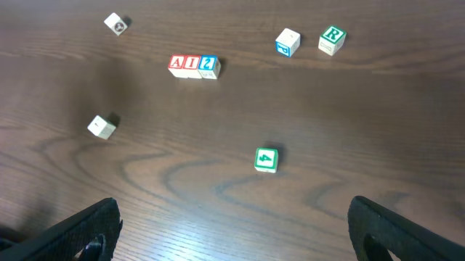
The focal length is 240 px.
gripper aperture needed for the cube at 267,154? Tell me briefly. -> The cube at 267,154: about 3.3 cm.
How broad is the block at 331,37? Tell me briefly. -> About 3.9 cm across.
